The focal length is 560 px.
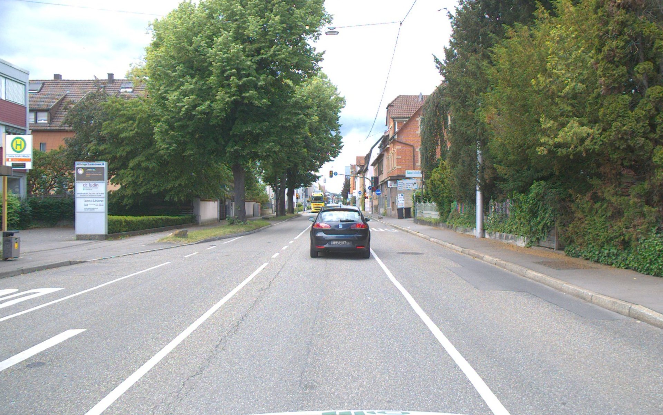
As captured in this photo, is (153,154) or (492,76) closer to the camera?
(492,76)

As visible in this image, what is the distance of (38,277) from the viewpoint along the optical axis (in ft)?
45.0

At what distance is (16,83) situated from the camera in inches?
1503

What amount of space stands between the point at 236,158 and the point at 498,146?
21.1 m

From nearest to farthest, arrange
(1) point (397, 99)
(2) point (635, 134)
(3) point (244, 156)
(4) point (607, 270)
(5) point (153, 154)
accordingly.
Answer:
(2) point (635, 134), (4) point (607, 270), (3) point (244, 156), (5) point (153, 154), (1) point (397, 99)

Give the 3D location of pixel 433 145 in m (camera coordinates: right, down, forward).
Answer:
(7.98, -4.58, 45.96)

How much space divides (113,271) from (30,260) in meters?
3.77

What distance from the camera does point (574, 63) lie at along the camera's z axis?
476 inches

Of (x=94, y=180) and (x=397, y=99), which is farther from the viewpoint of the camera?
(x=397, y=99)

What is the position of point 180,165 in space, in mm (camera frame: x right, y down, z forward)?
(-10517, -2441, 37382)

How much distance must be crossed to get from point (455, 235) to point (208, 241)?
11.1 m

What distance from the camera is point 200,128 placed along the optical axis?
36150 millimetres

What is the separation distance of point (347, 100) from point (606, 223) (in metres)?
62.9

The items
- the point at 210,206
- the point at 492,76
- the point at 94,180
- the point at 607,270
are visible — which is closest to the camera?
the point at 607,270

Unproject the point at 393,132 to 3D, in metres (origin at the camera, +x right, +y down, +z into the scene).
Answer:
(5.97, -7.18, 58.59)

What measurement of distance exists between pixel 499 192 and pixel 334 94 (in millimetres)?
41787

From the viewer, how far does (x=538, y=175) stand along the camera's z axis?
56.1 feet

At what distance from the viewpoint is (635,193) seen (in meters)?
11.3

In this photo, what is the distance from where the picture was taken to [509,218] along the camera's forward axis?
66.8 feet

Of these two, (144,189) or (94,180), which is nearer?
(94,180)

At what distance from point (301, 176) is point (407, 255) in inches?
2208

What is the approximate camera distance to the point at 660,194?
1093 centimetres

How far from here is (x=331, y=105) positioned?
2537 inches
